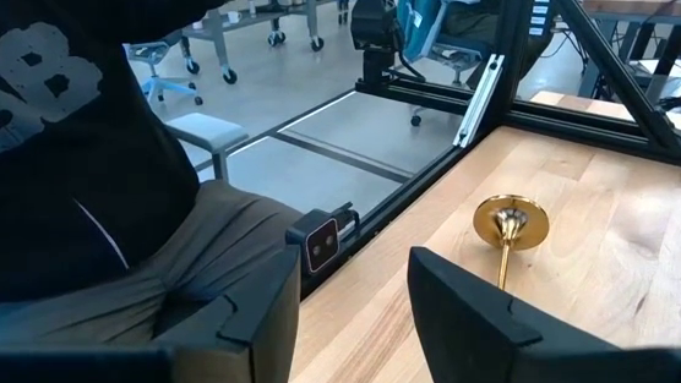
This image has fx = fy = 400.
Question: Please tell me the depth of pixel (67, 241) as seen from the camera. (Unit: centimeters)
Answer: 52 cm

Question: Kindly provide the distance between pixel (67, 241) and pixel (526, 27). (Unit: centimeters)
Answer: 70 cm

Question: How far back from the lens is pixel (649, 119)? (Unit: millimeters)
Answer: 527 mm

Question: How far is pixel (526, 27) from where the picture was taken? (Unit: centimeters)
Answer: 57 cm

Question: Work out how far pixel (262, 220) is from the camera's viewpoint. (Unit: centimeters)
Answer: 72 cm

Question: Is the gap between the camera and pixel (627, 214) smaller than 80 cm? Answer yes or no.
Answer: Yes

